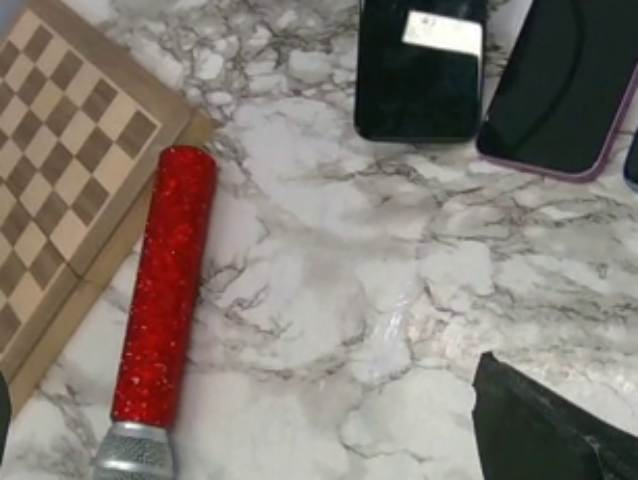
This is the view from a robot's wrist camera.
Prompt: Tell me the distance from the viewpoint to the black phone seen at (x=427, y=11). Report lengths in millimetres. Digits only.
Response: 464

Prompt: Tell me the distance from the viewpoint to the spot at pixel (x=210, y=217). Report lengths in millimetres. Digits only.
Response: 553

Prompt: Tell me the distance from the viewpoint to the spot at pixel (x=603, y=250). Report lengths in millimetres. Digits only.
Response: 403

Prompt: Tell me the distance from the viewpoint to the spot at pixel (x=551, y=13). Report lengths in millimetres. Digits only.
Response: 450

